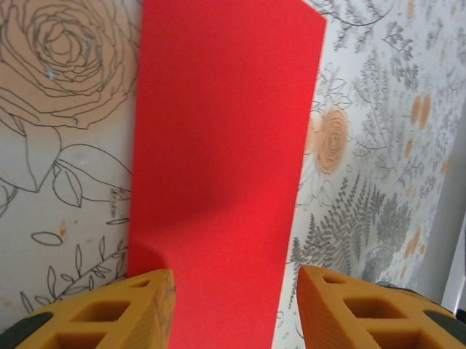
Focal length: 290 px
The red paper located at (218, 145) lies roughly 4.8 centimetres from the fingertips.
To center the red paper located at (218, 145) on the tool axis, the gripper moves 0.6 centimetres left and 3.6 centimetres up.
